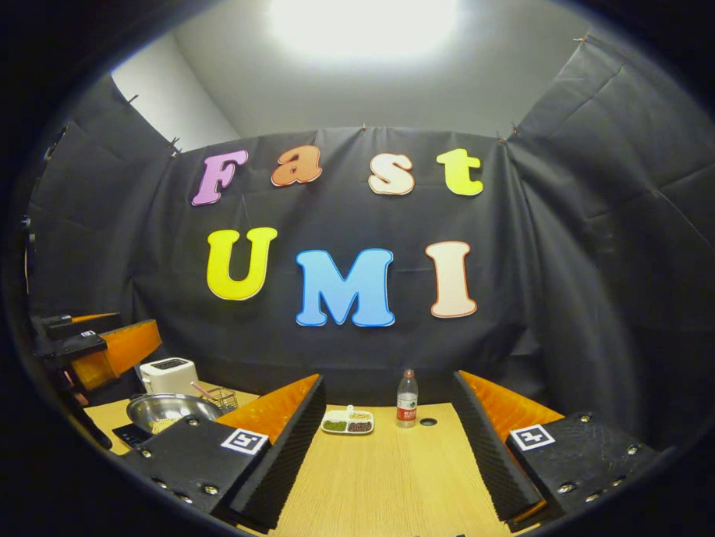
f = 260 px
the point at <495, 204> distance to camera: 0.88 metres.
farther from camera (the point at <235, 424> vs the point at <435, 101>): The point at <435, 101>.
proximity winner the point at <527, 121> vs the point at <178, 304>: The point at <527, 121>.
the point at <312, 102> or the point at <334, 137> farther away: The point at <312, 102>.
straight-line distance the point at <435, 101> to the point at <235, 424>: 2.66 metres.
